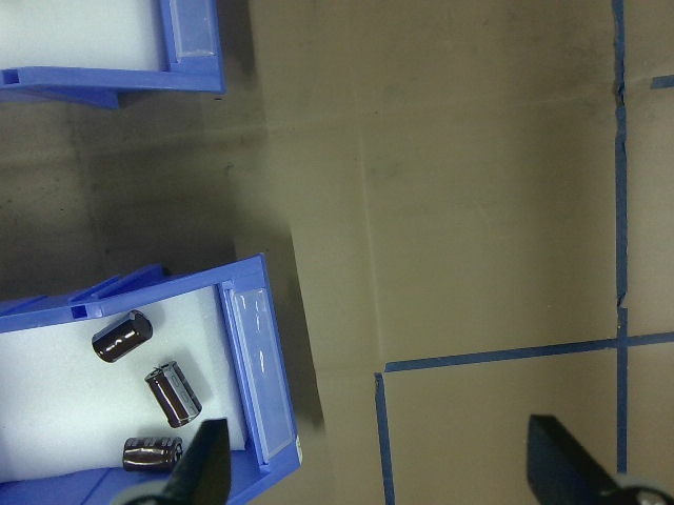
1. What is the depth value of the point at (22, 245)? [centimeters]
45.2 cm
2. What's the depth to the point at (392, 337)? [centimeters]
46.4 cm
3. What depth does the camera see the point at (299, 320) at? [centimeters]
45.6 cm
4. Is the separation between the point at (367, 104) and the camera under 20 cm? (Y/N)
N
5. Camera-to-point at (246, 382) range? [centimeters]
37.8 cm
6. Depth of the point at (491, 63) from the viewer? [centimeters]
40.5 cm
7. Need depth of the point at (99, 159) from the camera. [centimeters]
43.1 cm
